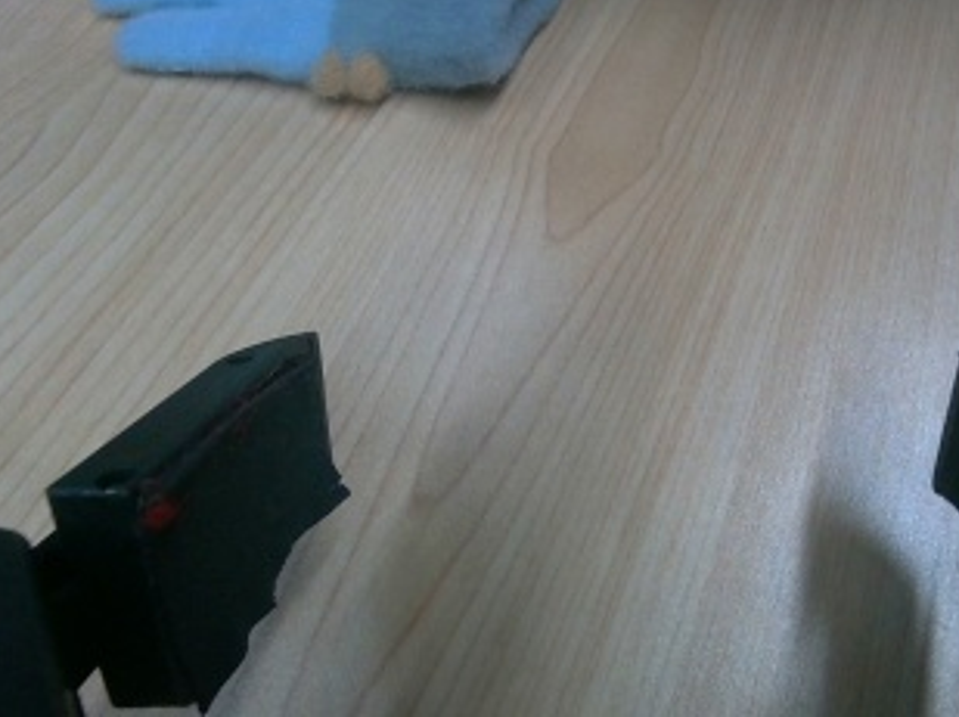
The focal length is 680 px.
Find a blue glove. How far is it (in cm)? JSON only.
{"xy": [333, 26], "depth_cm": 15.8}
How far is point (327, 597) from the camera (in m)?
0.104
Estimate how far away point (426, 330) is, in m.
0.128
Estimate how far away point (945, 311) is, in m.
0.127
